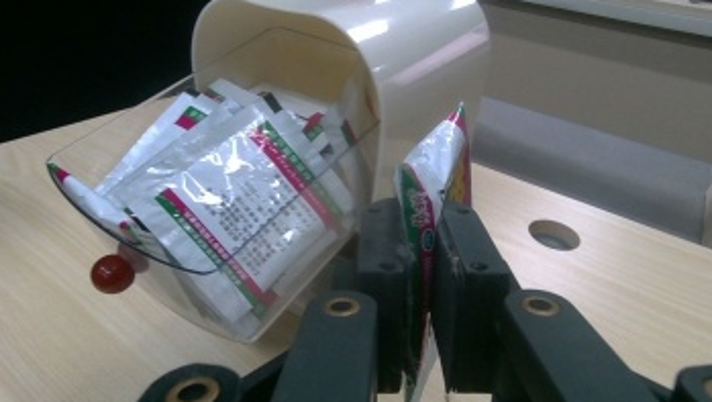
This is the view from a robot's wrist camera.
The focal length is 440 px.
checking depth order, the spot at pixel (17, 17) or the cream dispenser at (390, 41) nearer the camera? cream dispenser at (390, 41)
